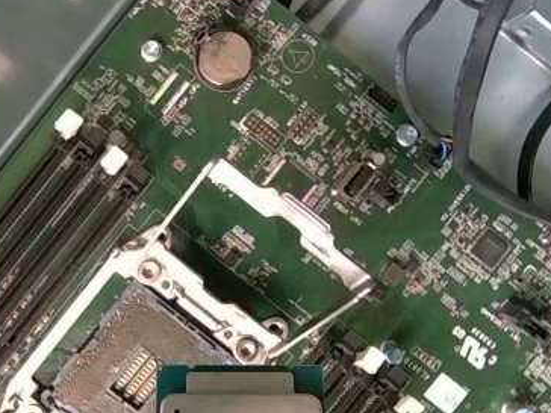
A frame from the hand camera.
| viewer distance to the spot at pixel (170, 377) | 0.153 m |
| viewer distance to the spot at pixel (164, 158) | 0.222 m |
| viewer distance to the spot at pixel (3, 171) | 0.214 m |
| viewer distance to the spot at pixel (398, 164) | 0.232 m |
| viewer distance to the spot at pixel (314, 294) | 0.230 m |
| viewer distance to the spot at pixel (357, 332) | 0.232 m |
